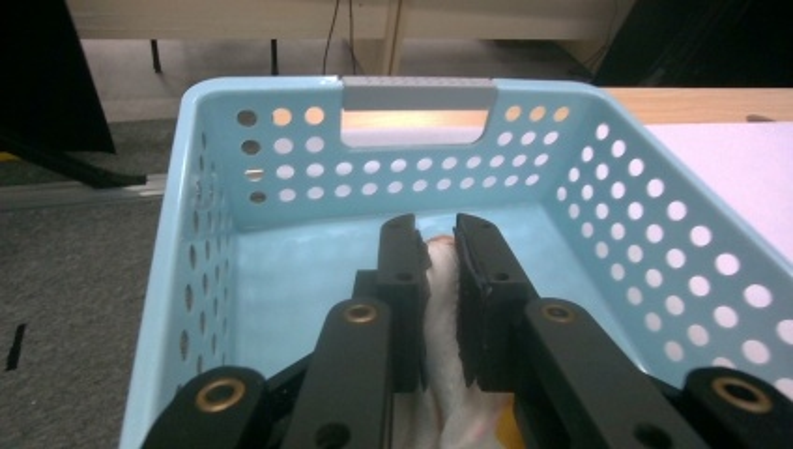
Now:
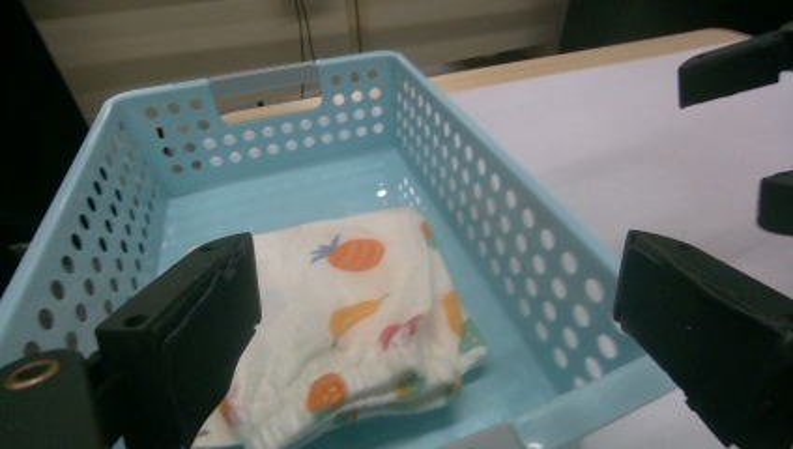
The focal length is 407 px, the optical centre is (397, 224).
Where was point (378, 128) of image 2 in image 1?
[532, 179]
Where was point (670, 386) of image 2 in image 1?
out of view
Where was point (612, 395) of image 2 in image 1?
out of view
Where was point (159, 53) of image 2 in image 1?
out of view
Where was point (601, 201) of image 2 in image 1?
out of view
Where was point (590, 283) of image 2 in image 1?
out of view
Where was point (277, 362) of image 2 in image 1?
out of view
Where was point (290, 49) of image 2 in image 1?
out of view
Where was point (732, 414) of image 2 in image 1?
on the gripper
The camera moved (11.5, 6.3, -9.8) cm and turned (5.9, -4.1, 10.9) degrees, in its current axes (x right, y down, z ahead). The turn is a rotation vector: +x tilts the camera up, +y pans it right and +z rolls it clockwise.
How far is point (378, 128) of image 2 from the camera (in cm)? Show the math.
Match in image 1: (532, 179)
Lens distortion: small
Without the rotation = (532, 179) rotated by (-5.9, 4.1, -10.9) degrees = (556, 192)
Parallax in x = 556 - 378 = 178 px
Pixels from centre = 556 - 397 = 159 px
Depth = (focal length * move right - pixels from centre * move ahead) / parallax = (407 * 11.5 - 159 * (-9.8)) / 178 = (4680.5 - (-1558.2)) / 178 = 6238.7 / 178 = 35.0 cm
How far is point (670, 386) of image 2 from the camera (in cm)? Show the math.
Match in image 1: out of view, so can't triangulate
Depth by eye ≈ 11.0 cm
